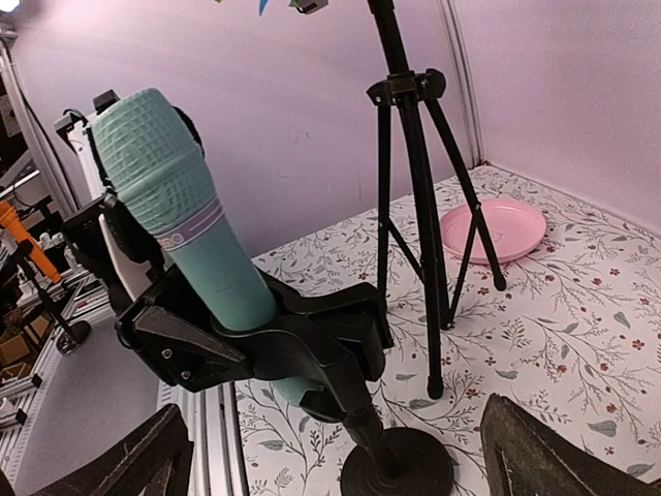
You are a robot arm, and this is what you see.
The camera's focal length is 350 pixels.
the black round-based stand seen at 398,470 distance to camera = 27.6 centimetres
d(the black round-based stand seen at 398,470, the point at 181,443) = 26.1 centimetres
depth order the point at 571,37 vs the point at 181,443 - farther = the point at 571,37
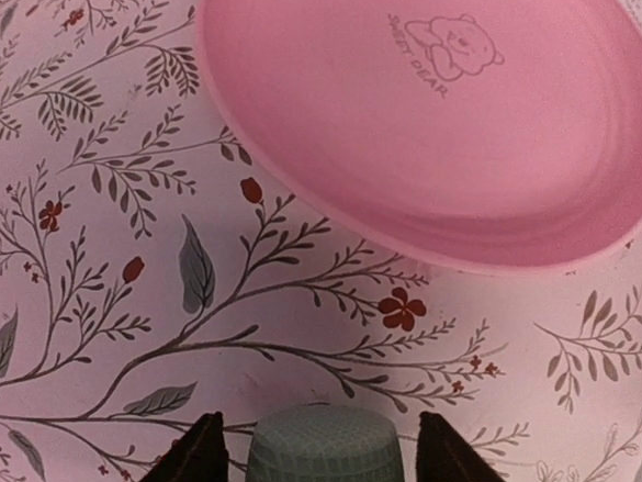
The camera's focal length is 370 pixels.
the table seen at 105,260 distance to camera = 12.0 centimetres
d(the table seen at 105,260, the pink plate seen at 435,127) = 12.8 centimetres
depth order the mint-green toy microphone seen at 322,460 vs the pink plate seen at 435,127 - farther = the pink plate
